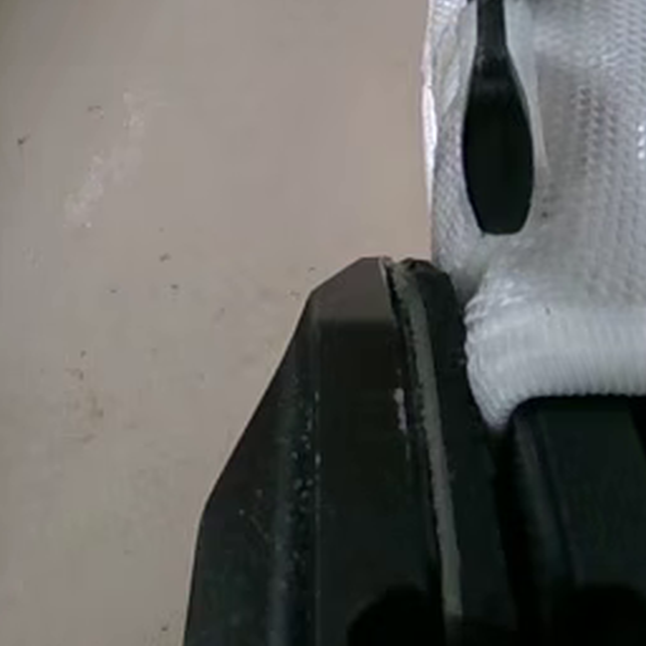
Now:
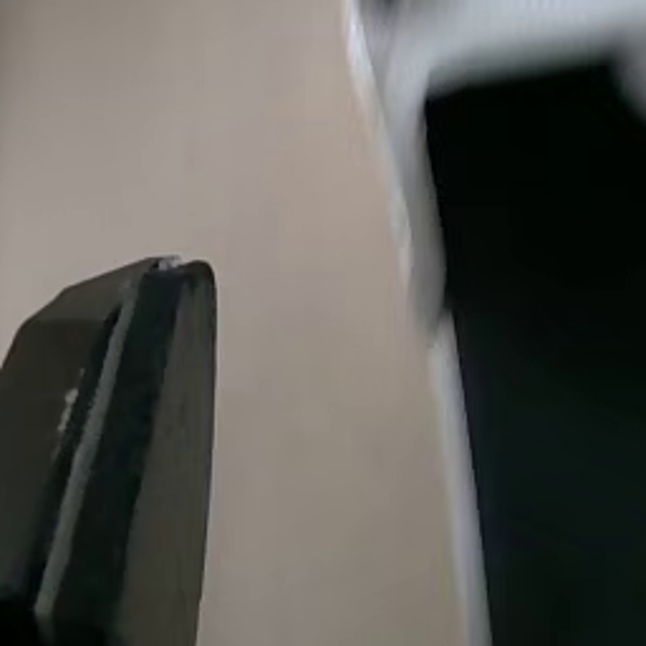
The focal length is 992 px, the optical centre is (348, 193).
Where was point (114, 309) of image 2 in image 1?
on the gripper
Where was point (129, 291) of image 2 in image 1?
on the gripper
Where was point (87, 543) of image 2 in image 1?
on the gripper
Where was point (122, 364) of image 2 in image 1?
on the gripper
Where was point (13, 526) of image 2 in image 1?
on the gripper
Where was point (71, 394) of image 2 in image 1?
on the gripper
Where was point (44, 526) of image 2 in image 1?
on the gripper
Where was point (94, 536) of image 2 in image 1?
on the gripper
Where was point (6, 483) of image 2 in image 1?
on the gripper
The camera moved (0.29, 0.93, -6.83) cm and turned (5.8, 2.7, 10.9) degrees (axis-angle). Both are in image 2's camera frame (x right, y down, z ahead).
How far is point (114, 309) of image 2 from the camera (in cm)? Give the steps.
Same point in image 1: it moves with the camera, so can't triangulate
Estimated depth ≈ 7.8 cm
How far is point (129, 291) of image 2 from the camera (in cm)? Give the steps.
Same point in image 1: it moves with the camera, so can't triangulate
Estimated depth ≈ 8.1 cm
